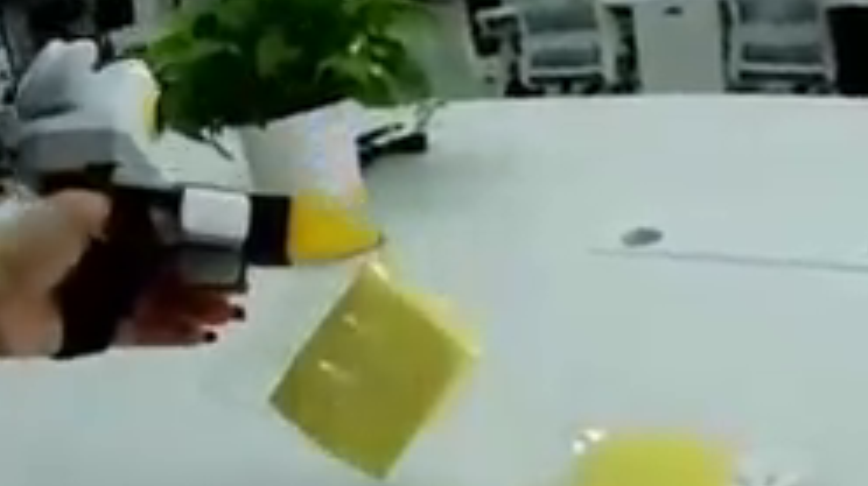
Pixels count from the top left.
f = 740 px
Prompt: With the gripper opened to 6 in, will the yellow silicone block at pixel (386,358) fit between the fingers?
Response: yes

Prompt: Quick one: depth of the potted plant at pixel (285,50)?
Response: 29.5 in

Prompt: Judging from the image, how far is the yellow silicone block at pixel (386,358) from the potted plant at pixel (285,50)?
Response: 21.4 in

